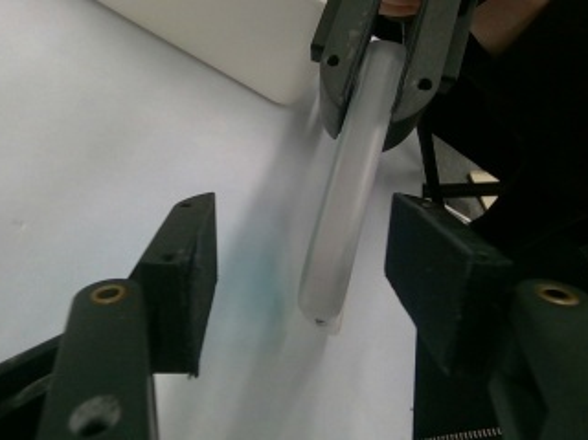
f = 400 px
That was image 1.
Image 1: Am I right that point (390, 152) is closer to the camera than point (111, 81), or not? No.
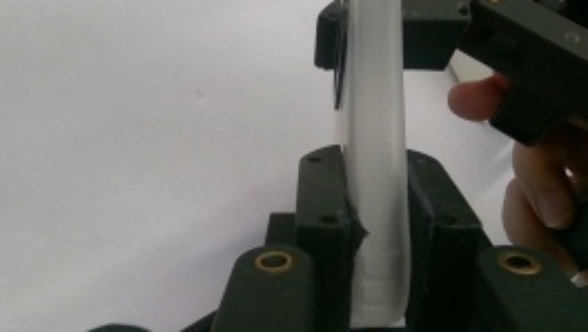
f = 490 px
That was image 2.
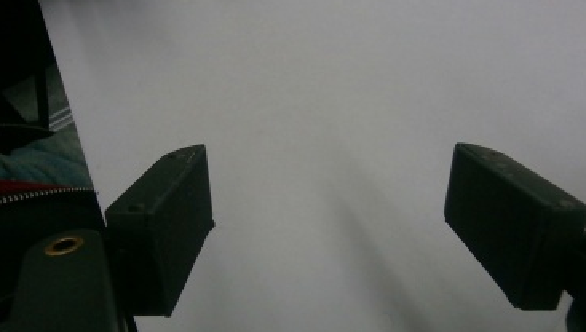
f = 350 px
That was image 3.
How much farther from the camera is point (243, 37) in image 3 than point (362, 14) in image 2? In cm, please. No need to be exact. 15 cm.
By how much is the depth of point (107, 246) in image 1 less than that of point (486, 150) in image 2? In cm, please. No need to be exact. 14 cm.
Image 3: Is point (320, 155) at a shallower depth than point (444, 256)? No.
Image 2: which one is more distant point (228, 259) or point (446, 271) Point (228, 259).
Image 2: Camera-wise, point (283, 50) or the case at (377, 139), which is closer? The case at (377, 139).
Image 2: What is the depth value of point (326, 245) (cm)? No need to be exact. 8 cm.
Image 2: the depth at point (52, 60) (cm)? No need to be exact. 22 cm.
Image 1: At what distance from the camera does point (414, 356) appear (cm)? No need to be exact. 27 cm.
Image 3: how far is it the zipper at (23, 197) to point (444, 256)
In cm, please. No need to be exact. 24 cm.
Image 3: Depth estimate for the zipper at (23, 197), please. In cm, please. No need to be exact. 22 cm.
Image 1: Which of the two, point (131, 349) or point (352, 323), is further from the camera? Point (352, 323).
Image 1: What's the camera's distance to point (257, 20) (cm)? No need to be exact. 27 cm.
